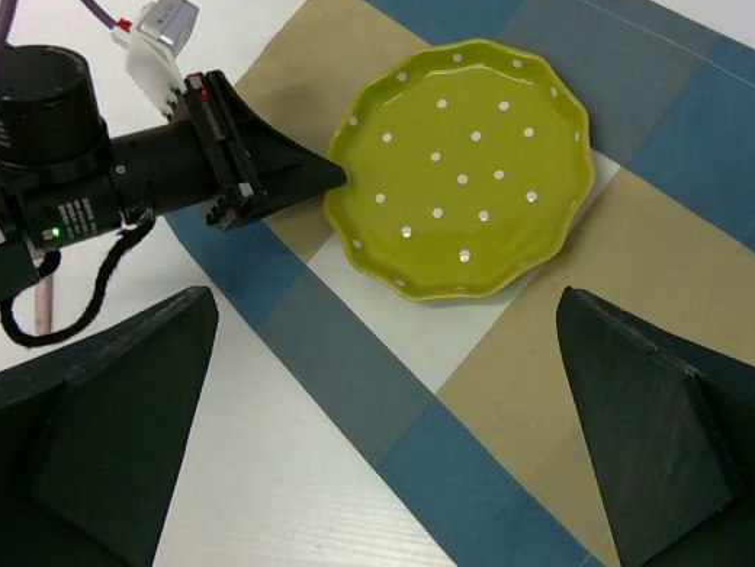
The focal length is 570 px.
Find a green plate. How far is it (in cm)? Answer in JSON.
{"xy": [463, 149], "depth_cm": 41.7}
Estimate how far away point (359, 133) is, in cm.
45.0
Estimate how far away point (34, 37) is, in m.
0.674
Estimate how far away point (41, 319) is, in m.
0.535
